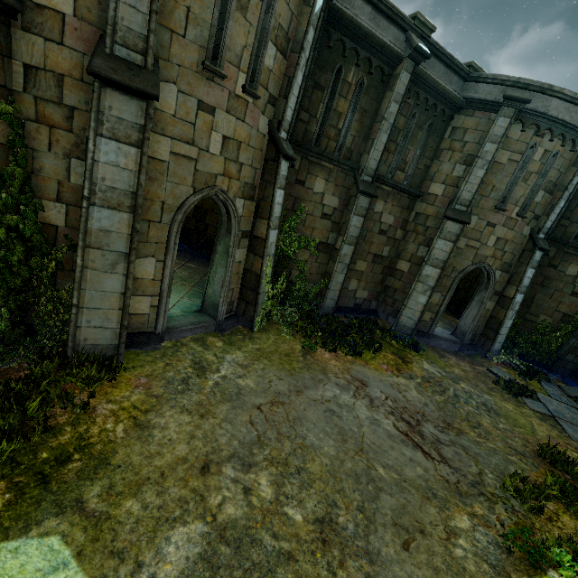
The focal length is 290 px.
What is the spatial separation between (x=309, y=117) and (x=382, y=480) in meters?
10.1

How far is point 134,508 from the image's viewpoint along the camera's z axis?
3.89 meters

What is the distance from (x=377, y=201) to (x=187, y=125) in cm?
822

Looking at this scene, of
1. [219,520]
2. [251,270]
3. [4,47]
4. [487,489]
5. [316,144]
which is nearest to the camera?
[219,520]

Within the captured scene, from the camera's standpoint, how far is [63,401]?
4852 mm

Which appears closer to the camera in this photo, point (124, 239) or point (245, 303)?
point (124, 239)

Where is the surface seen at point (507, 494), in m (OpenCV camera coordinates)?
(4.31, 4.06, 5.71)

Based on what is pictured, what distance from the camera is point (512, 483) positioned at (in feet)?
19.4

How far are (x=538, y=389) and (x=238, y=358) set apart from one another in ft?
40.4

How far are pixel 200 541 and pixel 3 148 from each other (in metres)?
6.97

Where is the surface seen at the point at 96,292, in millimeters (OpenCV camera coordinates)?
(-3784, 62, 5672)

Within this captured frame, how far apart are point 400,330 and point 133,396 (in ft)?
35.6

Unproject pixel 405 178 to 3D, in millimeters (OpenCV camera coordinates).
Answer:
(4983, -4713, 12312)

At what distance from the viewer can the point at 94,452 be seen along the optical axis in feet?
14.4

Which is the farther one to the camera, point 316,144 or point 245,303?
point 316,144

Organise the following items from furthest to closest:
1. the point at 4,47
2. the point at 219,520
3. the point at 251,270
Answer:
1. the point at 251,270
2. the point at 4,47
3. the point at 219,520

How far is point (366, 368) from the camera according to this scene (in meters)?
9.15

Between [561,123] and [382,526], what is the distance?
566 inches

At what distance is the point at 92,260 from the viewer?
18.0ft

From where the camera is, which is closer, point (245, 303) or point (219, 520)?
point (219, 520)

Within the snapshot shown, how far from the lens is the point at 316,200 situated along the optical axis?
1064 cm

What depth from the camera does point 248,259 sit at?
8.85 m

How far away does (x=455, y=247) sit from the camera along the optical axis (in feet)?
39.0
